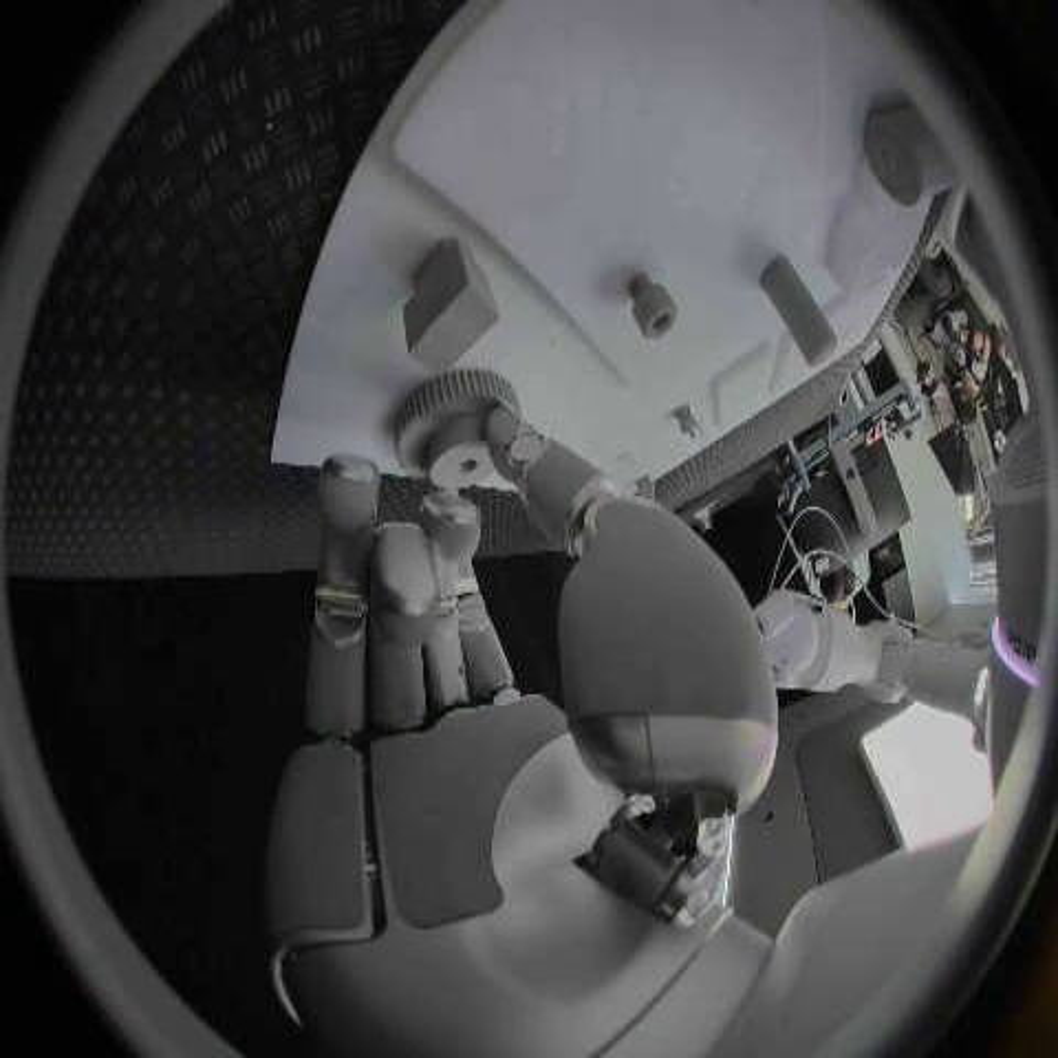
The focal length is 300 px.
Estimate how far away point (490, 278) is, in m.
0.079
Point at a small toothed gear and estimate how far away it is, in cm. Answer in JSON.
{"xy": [446, 397], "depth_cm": 10.6}
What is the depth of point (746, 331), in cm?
12.8
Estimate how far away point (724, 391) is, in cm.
18.7
